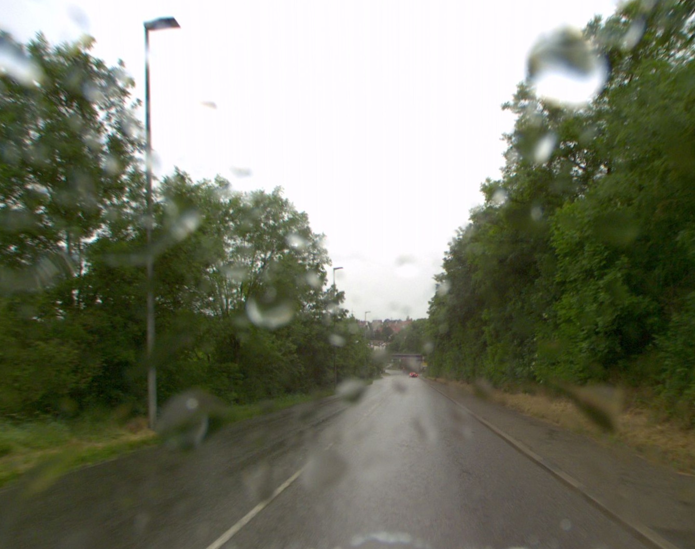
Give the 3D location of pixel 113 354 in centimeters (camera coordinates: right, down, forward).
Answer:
(-581, 207, 1331)

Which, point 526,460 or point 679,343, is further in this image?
point 679,343

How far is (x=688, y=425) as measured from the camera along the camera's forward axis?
826cm

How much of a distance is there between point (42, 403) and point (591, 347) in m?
13.8

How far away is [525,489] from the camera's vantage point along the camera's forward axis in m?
5.96

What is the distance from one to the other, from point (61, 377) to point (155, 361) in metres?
4.22

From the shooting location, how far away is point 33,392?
1128cm

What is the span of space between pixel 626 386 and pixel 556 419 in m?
2.61

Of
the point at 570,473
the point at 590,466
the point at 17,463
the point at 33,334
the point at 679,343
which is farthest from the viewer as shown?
the point at 33,334

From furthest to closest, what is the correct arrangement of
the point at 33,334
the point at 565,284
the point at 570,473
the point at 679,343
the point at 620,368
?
the point at 565,284, the point at 620,368, the point at 33,334, the point at 679,343, the point at 570,473

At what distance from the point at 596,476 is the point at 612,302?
21.3 ft

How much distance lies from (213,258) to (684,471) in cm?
1352

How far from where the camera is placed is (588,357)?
1400 cm

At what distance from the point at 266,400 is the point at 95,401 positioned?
10105mm

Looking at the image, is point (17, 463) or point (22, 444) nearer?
point (17, 463)

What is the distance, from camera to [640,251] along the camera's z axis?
1224cm

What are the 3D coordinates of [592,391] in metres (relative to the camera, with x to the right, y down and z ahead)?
(7.27, 3.33, 13.76)

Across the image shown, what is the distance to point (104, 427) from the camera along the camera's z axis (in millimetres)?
12001

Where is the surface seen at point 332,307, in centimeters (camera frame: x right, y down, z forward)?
(-89, 251, 3784)

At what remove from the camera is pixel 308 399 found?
1099 inches

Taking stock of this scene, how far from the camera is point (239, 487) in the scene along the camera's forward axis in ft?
22.2

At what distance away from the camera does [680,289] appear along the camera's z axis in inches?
452
